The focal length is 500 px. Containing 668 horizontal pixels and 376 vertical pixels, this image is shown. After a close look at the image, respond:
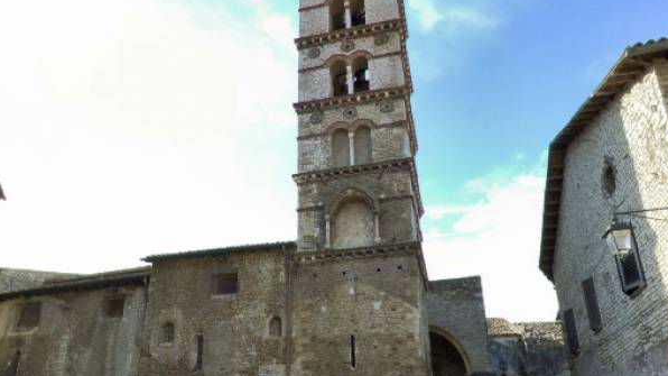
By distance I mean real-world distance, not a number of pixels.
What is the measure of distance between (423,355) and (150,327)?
28.7 feet

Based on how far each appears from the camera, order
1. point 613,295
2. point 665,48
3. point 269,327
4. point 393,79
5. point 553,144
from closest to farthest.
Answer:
point 665,48, point 613,295, point 553,144, point 269,327, point 393,79

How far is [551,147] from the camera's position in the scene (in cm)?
1316

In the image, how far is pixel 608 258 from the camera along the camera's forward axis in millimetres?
11092

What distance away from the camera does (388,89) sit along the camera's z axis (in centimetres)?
1836

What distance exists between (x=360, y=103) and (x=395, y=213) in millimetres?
4597

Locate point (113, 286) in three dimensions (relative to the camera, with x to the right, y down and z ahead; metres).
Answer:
(-7.35, 3.41, 17.83)

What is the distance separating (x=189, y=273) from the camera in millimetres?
17000

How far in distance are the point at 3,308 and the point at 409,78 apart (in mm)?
17189

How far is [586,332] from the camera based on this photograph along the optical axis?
42.7 feet

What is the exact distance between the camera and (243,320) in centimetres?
1576

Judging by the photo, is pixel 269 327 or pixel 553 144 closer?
pixel 553 144

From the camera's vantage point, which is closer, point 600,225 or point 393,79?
point 600,225

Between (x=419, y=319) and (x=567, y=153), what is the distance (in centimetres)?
633

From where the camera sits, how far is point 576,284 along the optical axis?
534 inches

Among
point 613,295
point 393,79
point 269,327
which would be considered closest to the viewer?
point 613,295

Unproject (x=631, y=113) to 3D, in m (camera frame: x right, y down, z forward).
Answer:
(5.90, -1.46, 9.40)

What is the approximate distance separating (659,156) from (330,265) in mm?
9927

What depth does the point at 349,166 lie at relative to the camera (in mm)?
17337

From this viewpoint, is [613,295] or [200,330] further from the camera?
[200,330]

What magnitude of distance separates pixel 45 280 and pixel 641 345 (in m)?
25.3

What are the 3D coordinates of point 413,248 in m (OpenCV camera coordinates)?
(2.51, 1.88, 15.20)

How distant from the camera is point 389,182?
16867 mm
